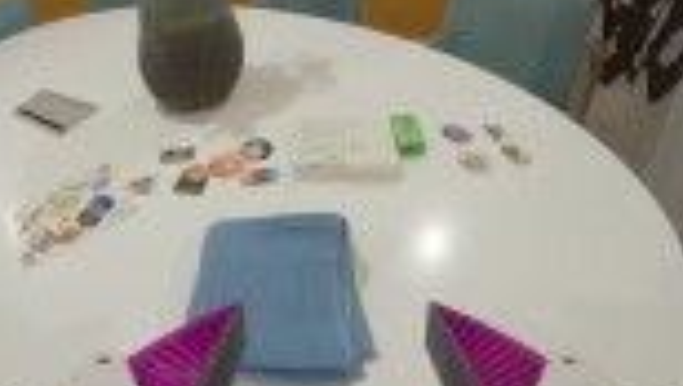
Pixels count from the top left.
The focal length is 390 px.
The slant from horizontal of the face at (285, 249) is 23 deg.
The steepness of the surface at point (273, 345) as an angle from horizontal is 3 deg.
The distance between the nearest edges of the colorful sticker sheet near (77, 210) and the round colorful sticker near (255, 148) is 5.8in.
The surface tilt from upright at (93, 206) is 89 deg.
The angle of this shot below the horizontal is 43 deg.
